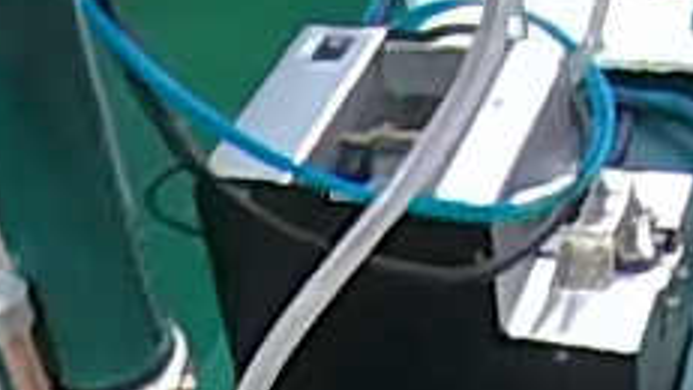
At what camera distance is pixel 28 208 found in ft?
1.378

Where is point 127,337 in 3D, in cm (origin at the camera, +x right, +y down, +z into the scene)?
(-5.7, 3.7, 45.0)

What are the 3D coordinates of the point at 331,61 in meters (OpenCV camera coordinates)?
(-0.007, -0.059, 0.754)

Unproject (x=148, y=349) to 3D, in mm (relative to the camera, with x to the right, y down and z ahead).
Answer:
(-52, 41, 454)

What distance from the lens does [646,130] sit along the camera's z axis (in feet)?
2.917

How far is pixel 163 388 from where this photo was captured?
45.4cm

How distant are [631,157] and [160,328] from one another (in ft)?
1.542

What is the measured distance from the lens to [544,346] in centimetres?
67.5

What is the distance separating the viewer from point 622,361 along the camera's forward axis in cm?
66.6

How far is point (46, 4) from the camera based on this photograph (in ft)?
1.242

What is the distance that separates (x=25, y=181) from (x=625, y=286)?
1.109 ft

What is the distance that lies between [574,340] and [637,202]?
75 mm

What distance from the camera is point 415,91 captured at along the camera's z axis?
2.514 ft

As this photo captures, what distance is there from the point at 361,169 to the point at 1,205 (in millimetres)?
315

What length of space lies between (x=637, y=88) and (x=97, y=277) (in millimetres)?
536

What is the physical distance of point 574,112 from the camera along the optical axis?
76.0 cm

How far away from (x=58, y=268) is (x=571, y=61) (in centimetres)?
36.3

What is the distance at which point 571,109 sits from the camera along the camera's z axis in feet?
2.475
